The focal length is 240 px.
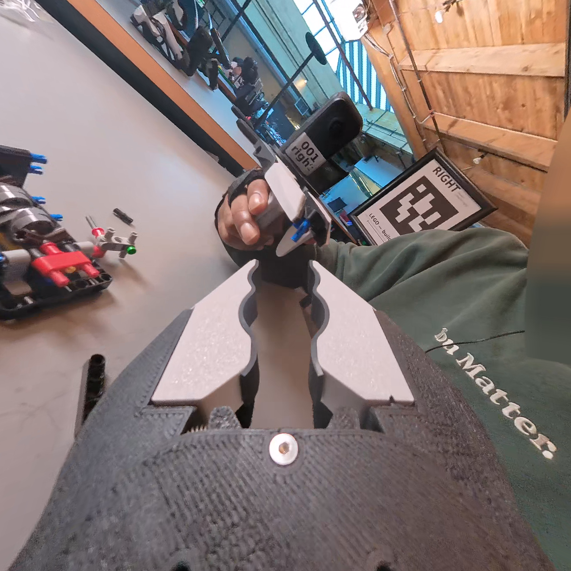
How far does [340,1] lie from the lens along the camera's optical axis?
11.010 feet

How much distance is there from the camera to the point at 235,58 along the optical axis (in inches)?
141.63

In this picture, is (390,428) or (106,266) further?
(106,266)

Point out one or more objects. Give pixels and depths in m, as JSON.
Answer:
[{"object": "grey bench", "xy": [123, 139], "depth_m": 0.312}, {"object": "partly built model", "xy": [46, 262], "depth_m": 0.120}]

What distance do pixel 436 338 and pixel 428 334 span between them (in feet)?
0.03

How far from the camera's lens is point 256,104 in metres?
3.15

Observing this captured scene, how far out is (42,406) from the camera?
0.11 metres

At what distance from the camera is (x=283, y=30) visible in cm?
432.5

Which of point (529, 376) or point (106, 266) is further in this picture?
point (529, 376)

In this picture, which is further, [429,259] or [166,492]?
[429,259]

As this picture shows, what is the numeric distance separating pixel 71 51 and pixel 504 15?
4.45m

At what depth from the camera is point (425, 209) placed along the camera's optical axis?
0.70 m

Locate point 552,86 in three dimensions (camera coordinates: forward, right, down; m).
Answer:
(2.726, 3.037, -2.262)

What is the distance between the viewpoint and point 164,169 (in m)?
0.35

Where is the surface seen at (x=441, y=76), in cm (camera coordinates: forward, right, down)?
(403.0, 262.9, -351.5)

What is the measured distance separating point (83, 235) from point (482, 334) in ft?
1.22

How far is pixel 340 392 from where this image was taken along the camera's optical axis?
2.64 inches

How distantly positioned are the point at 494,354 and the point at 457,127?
231.36 inches
